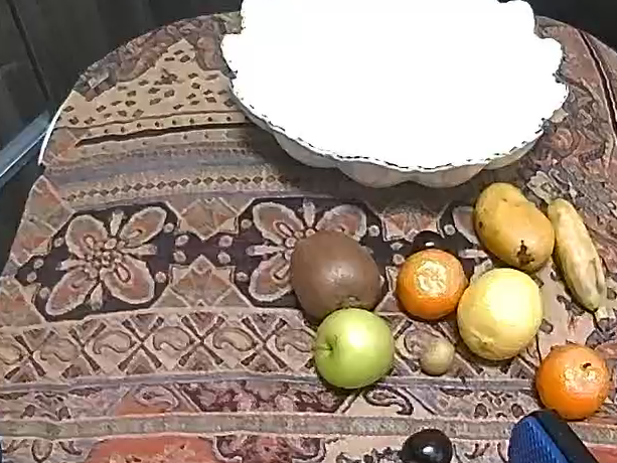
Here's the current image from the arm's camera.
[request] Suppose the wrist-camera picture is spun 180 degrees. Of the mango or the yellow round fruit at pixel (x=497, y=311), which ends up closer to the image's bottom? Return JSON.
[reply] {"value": "the mango"}
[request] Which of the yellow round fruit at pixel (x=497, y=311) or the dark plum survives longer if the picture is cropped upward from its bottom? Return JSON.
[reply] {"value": "the yellow round fruit"}
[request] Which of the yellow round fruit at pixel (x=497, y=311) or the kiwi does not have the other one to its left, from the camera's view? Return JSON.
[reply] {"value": "the kiwi"}
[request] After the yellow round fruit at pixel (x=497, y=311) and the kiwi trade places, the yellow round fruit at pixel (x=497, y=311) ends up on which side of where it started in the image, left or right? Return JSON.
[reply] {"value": "left"}
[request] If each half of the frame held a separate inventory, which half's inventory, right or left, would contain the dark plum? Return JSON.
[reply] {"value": "right"}
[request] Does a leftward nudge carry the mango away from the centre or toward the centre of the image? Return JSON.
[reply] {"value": "toward the centre"}
